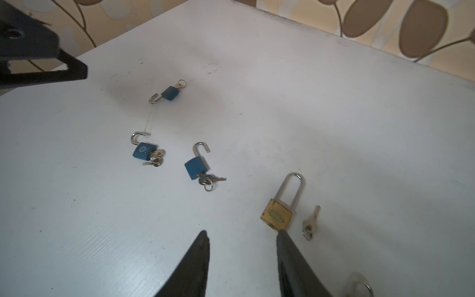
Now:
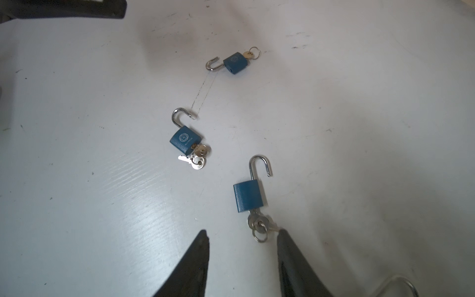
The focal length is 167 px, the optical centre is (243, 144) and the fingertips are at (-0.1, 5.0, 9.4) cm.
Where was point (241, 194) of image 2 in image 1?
[191, 168]
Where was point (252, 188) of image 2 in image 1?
[197, 161]
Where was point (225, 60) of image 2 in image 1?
[162, 93]
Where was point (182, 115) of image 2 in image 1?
[139, 136]
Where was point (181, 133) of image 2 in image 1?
[140, 147]
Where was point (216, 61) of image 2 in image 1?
[156, 96]
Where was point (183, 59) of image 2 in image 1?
[130, 101]
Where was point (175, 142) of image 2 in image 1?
[137, 154]
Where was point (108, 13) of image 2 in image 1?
[74, 77]
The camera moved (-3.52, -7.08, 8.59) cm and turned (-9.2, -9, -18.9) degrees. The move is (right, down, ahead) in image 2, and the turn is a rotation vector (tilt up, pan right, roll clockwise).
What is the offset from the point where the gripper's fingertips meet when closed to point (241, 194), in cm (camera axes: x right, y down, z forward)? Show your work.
In image 1: (191, 168)
Lens distortion: small
Corrected for the turn = (191, 168) rotated by (9.2, 9, 18.9) degrees = (218, 128)
Disparity in y = 128 - 194 = -66 px
Pixels from centre = 128 - 144 = -16 px
Depth = (focal length * move down - pixels from centre * move ahead) / disparity = (167 * (-7.08) - (-16) * 8.59) / (-66) = (-1182.36 - (-137.44)) / (-66) = -1044.92 / (-66) = 15.8 cm
Right of the camera: about -0.2 cm
Down from the camera: about 4.4 cm
From the fingertips = (right, down, depth) - fingertips = (-0.2, 4.4, 15.8) - (-0.1, 5.0, 9.4) = (-0.1, -0.6, 6.4) cm
Between the fingers? no
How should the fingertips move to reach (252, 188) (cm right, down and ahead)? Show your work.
In image 1: (197, 161)
Lens distortion: small
Corrected for the turn = (197, 161) rotated by (9.2, 9, 18.9) degrees = (225, 123)
Disparity in y = 123 - 188 = -65 px
Pixels from centre = 123 - 144 = -21 px
Depth = (focal length * move down - pixels from centre * move ahead) / disparity = (167 * (-7.08) - (-21) * 8.59) / (-65) = (-1182.36 - (-180.39)) / (-65) = -1001.97 / (-65) = 15.4 cm
Right of the camera: about 0.8 cm
Down from the camera: about 3.8 cm
From the fingertips = (right, down, depth) - fingertips = (0.8, 3.8, 15.4) - (-0.1, 5.0, 9.4) = (0.9, -1.2, 6.0) cm
Between the fingers? no
